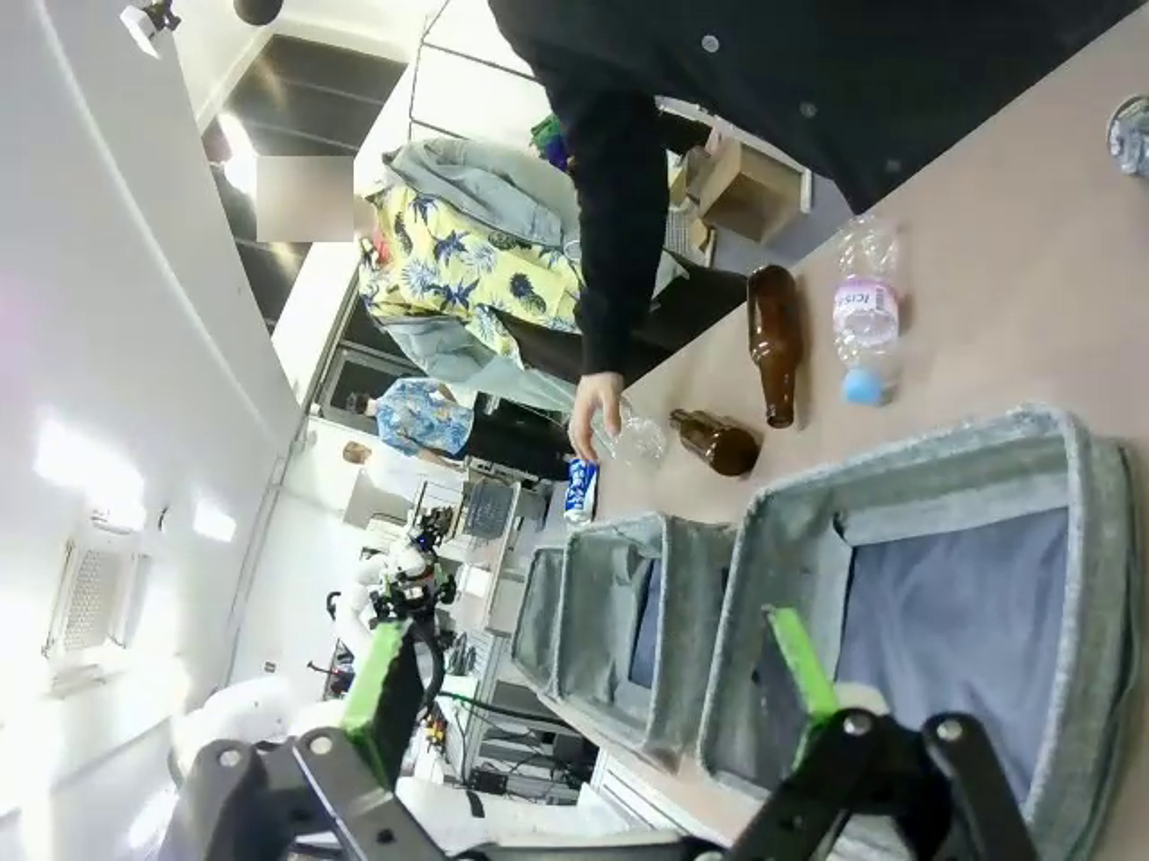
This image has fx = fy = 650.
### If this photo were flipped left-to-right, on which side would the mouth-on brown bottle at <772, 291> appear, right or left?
Left.

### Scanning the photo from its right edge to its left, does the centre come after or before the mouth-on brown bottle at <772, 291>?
After.

